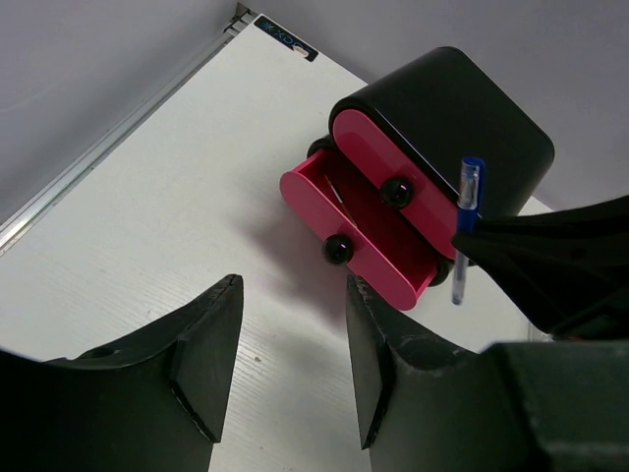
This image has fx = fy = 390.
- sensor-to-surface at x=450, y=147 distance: 13.8 inches
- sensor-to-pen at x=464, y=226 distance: 9.9 inches
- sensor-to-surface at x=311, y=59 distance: 24.7 inches
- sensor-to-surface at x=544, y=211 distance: 26.9 inches
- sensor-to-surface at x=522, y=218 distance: 9.2 inches
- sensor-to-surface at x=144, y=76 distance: 19.6 inches
